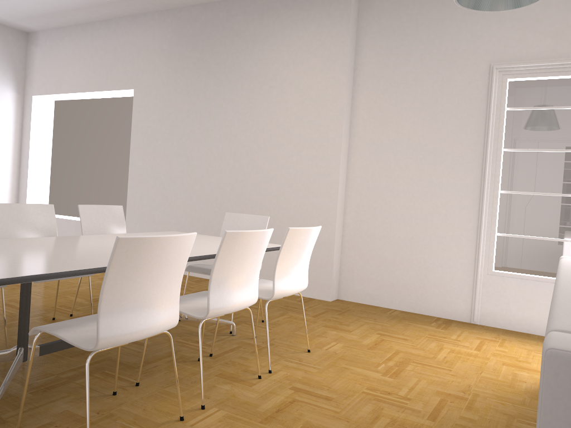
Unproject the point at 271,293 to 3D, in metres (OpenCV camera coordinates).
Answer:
(-0.10, 0.61, 3.34)

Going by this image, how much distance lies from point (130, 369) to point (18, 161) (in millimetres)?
6448

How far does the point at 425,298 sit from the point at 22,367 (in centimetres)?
366

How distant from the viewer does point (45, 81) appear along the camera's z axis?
7916mm

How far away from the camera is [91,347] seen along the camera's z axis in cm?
202

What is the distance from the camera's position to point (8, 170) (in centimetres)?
805

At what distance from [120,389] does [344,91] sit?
3772 mm

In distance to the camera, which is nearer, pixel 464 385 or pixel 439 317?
pixel 464 385

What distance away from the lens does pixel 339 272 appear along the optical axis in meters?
5.53

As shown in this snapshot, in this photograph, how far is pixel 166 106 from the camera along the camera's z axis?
662 centimetres

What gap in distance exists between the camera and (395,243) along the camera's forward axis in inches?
205

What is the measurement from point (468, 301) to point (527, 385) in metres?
1.66

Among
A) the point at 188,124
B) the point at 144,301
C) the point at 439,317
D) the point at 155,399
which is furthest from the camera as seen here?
the point at 188,124

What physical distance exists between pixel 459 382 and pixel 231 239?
1.81 m

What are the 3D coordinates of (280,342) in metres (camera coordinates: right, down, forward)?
(-0.04, 1.06, 3.78)

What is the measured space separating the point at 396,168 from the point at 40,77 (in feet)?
19.9

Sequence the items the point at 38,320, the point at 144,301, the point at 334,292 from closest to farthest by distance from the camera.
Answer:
the point at 144,301
the point at 38,320
the point at 334,292

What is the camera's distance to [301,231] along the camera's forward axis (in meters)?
3.21

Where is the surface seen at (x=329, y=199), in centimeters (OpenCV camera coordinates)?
(48, -4, 540)

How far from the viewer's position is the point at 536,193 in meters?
4.60

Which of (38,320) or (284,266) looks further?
(38,320)

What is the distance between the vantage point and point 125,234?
3951mm

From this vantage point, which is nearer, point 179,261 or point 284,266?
point 179,261
